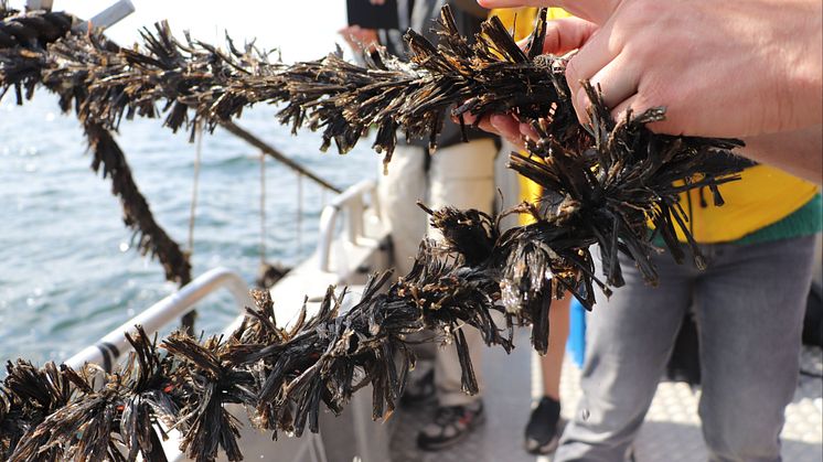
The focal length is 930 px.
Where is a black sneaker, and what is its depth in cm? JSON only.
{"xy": [450, 426], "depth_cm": 297.3}
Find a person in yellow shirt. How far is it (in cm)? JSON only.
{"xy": [560, 309], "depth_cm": 281.2}
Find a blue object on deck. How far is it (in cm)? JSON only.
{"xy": [577, 332], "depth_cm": 306.8}
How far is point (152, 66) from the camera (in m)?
1.900
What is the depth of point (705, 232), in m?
2.269
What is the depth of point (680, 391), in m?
3.182
